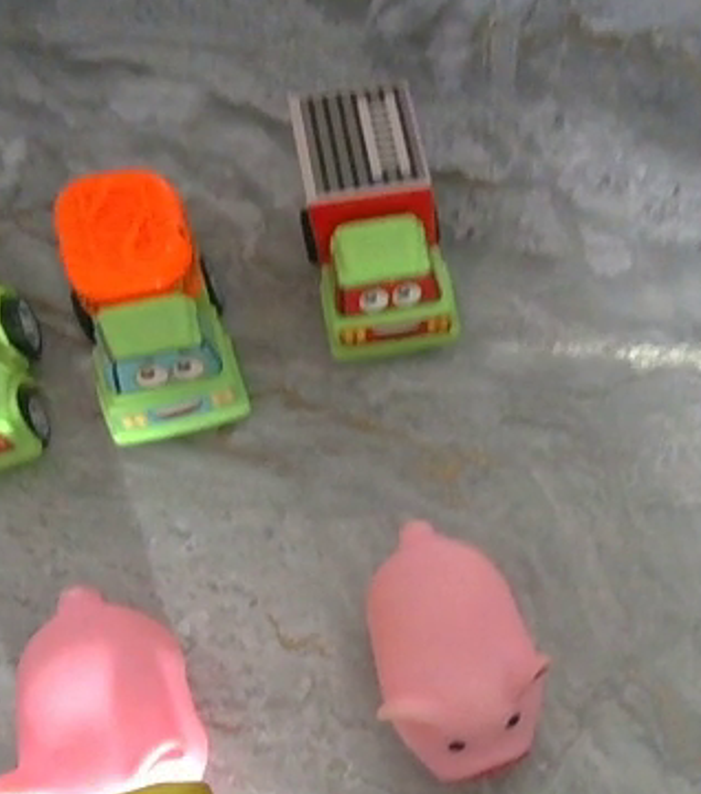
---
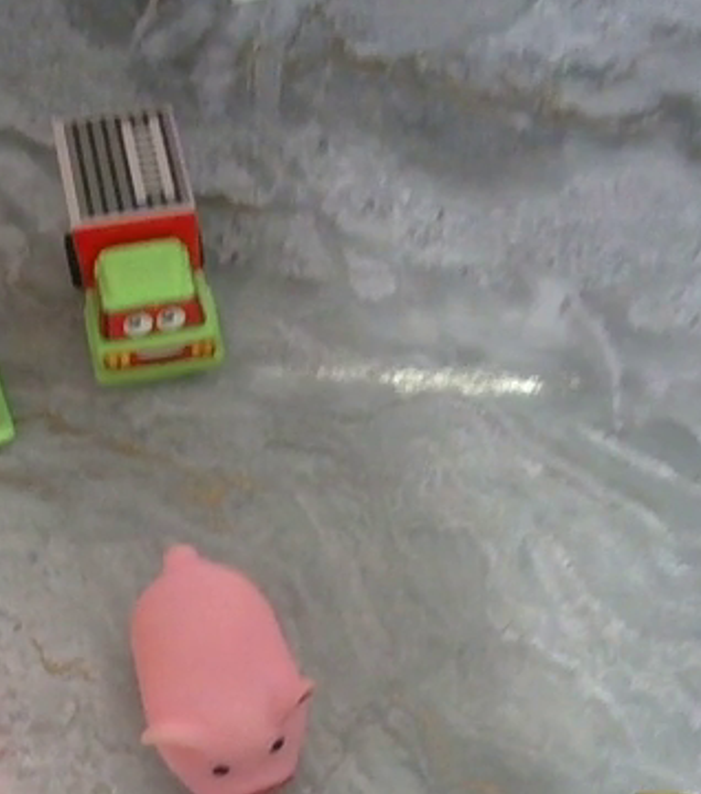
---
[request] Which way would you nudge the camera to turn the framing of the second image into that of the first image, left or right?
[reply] Left.
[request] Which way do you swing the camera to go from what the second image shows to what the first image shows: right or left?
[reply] Left.
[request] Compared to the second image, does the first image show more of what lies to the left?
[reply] Yes.
